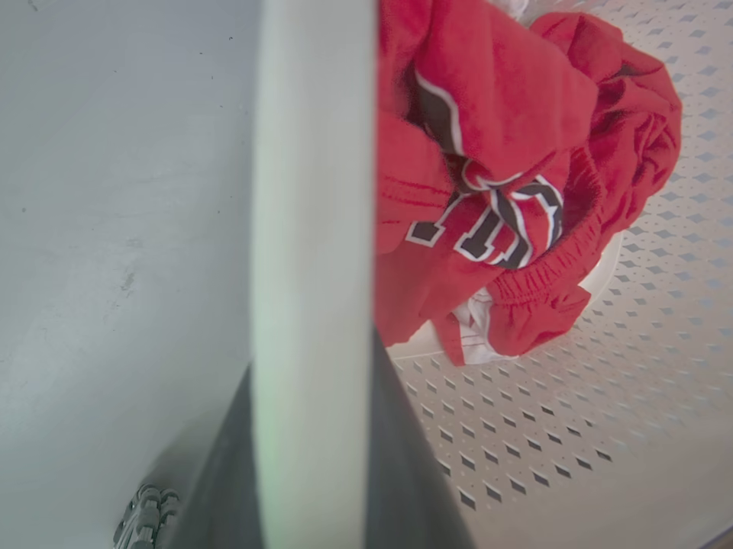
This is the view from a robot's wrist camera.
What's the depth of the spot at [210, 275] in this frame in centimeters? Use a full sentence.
The spot at [210, 275] appears at a camera distance of 37.8 cm.

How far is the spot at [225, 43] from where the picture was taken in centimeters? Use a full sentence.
The estimated depth of the spot at [225, 43] from the camera is 33.8 cm.

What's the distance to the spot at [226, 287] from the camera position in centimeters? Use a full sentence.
Measured from the camera, the spot at [226, 287] is 38.5 cm away.

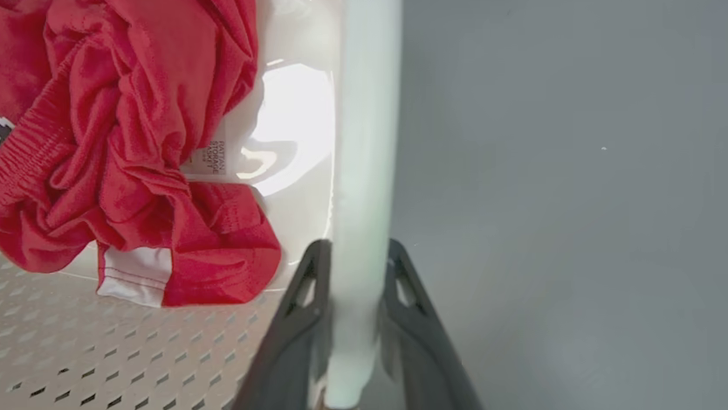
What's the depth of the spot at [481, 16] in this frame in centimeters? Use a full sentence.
The spot at [481, 16] appears at a camera distance of 41.0 cm.

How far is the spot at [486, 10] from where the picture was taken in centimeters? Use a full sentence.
The estimated depth of the spot at [486, 10] from the camera is 40.9 cm.

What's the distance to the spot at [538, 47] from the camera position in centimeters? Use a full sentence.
Measured from the camera, the spot at [538, 47] is 40.7 cm away.

